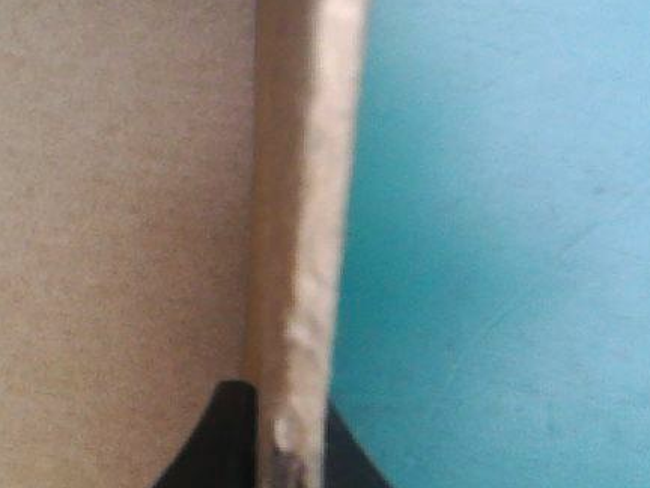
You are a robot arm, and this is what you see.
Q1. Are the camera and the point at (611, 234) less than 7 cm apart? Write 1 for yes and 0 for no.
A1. 0

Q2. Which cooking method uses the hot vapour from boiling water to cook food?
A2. Steaming

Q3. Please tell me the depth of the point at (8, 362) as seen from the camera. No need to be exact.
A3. Roughly 17 cm

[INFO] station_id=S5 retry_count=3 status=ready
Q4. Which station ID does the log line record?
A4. The log line records station ID S5.

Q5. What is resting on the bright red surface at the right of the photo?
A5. The surface at the right is blue-green, not red, and nothing is resting on the part in view.

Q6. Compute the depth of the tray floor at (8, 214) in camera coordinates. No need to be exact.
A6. Roughly 17 cm

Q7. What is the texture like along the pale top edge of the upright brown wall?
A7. It looks rough and uneven, with small bumps and dents.

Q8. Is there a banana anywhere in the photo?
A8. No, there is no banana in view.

